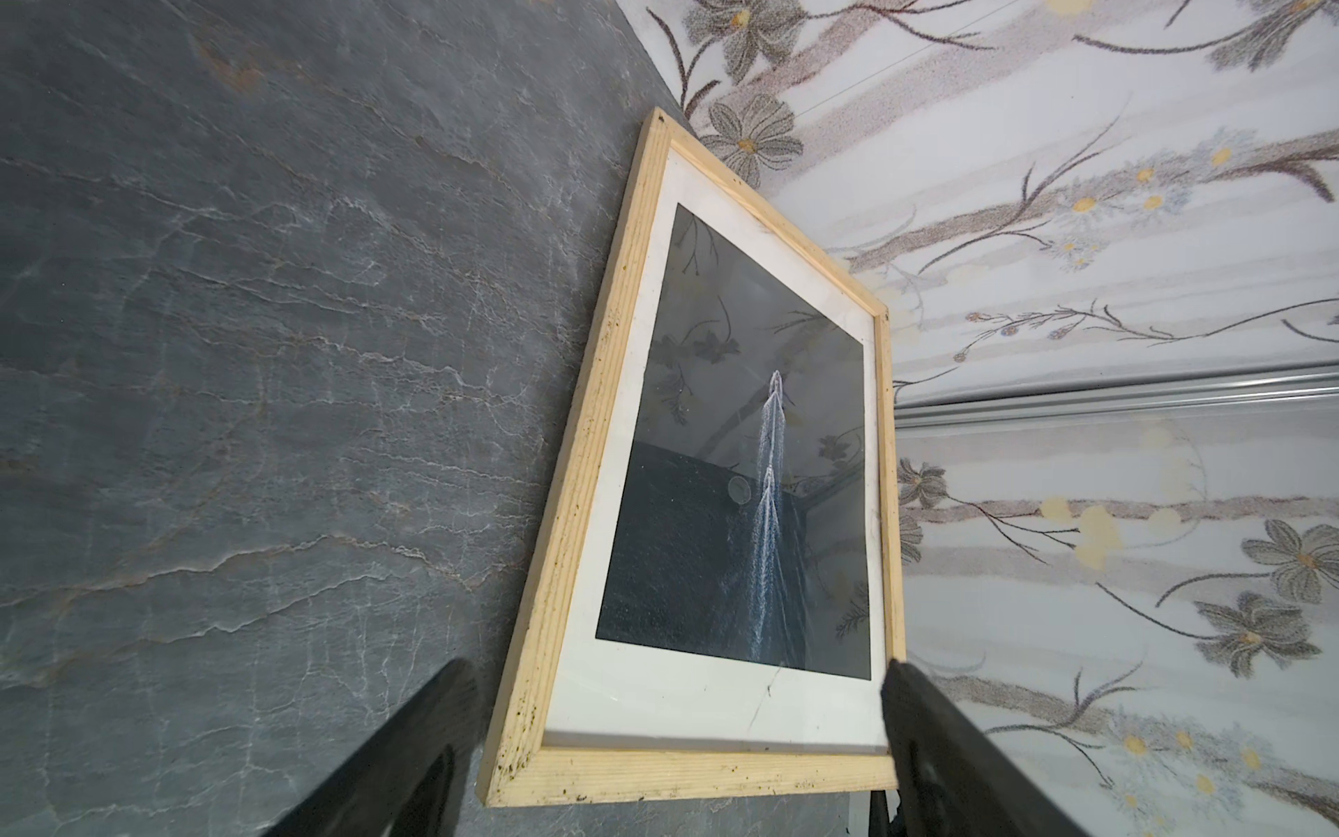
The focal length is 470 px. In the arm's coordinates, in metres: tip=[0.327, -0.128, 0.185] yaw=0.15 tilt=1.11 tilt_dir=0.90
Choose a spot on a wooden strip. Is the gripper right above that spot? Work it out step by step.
Wooden strip: at (513, 739)
Where the gripper would land: (328, 599)
Error right in the image ≈ 0.060 m
Error up in the image ≈ -0.060 m
Image right, in the arm's axes = (cos(yaw), sin(yaw)) = (cos(0.15), sin(0.15)) = (0.989, 0.149)
Image up, in the arm's axes = (-sin(yaw), cos(yaw)) = (-0.149, 0.989)
Move = error right × image right + error up × image up = 0.060 × (0.989, 0.149) + (-0.060) × (-0.149, 0.989) = (0.068, -0.050) m
Target = tip + move = (0.327, -0.128) + (0.068, -0.050) = (0.395, -0.178) m
Distance to move = √(0.068² + (-0.050)²) = 0.084 m
Lined up (within 0.02 m)? 0.084 ≥ 0.02, so no
